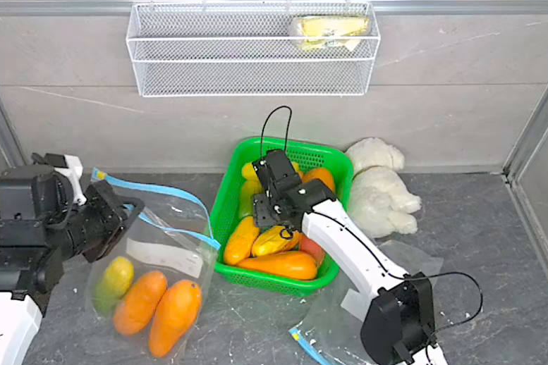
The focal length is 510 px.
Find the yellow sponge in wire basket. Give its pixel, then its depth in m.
(318, 32), 0.869 m
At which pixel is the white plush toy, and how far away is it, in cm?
(384, 204), 102.4 cm
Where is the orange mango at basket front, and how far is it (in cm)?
(302, 266), 96.2 cm
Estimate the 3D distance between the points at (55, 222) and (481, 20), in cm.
86.1
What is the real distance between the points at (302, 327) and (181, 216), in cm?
29.6
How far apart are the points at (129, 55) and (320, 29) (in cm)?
33.0
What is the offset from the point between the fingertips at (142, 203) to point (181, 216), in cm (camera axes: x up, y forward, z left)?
-1.9, 6.3, -4.9
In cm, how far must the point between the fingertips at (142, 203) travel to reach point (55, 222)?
17.5
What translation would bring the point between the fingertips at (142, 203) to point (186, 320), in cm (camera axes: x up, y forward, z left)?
-19.8, 13.6, -4.9
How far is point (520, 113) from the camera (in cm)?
113.4
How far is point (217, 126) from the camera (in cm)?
117.4
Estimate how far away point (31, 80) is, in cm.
107.9
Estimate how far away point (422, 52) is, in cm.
102.9
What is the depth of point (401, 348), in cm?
73.3
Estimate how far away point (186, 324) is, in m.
0.890
